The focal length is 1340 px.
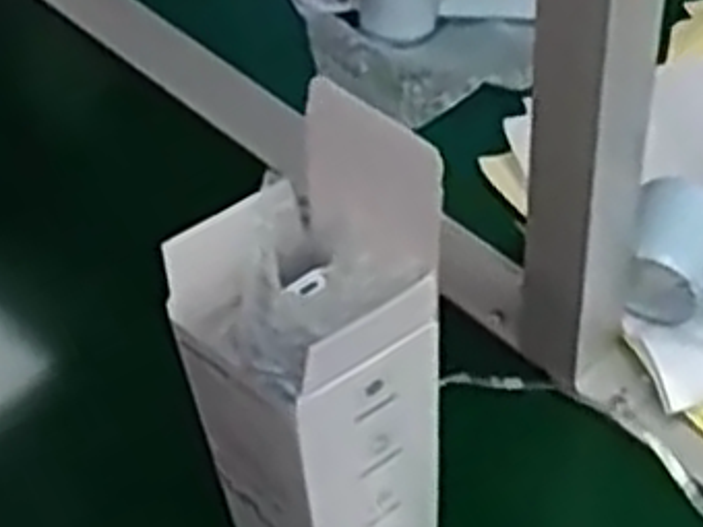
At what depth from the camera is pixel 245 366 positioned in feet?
1.723

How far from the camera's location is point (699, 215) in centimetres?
68.6

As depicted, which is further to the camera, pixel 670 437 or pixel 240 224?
pixel 670 437

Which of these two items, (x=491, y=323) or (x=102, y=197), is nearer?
(x=491, y=323)

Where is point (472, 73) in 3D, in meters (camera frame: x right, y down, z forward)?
(0.073, -0.114, 0.805)

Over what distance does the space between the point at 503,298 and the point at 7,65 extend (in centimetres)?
78.4

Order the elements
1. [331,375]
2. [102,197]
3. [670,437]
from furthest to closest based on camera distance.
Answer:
[102,197], [670,437], [331,375]

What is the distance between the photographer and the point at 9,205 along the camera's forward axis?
1.549 meters

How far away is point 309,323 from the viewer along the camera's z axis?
51.0 centimetres

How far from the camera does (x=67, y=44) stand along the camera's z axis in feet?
4.331

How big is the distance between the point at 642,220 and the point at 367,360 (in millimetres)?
226

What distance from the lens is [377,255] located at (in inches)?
19.84

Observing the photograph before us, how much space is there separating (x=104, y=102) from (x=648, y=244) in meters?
0.840

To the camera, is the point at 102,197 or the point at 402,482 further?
the point at 102,197

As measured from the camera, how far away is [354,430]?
0.543 meters

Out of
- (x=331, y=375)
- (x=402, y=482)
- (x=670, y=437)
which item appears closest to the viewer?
(x=331, y=375)

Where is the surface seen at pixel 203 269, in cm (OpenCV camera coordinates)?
(-5.9, 0.3, 53.9)

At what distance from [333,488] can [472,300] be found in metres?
0.185

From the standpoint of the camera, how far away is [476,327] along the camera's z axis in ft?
2.325

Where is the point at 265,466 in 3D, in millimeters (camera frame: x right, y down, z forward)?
(-36, 85, 566)

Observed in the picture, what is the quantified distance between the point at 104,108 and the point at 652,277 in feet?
2.754

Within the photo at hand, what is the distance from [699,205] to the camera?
688 millimetres

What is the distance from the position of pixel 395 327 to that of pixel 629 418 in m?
0.204
